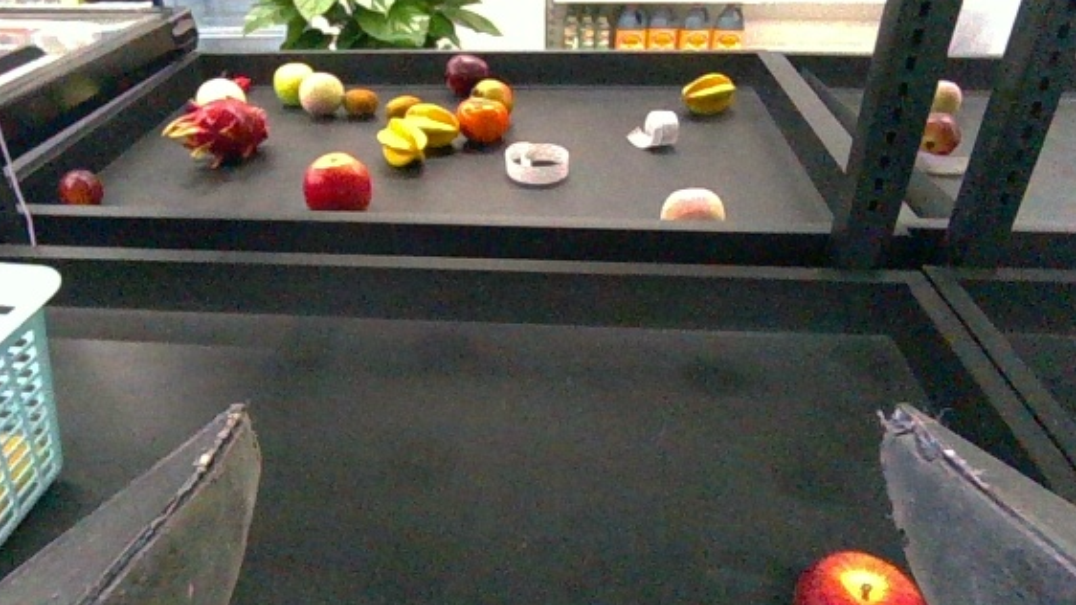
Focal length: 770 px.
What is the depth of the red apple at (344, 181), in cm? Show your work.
Actual size ≈ 9.2 cm
Edges: (303, 181), (370, 181)
Size in pixels = 370 − 303 = 67 px
Depth = focal length × actual size / size in pixels = 770 × 9.2 / 67 = 105.7 cm
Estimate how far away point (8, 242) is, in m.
0.954
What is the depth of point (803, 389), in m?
0.738
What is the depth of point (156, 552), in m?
0.074
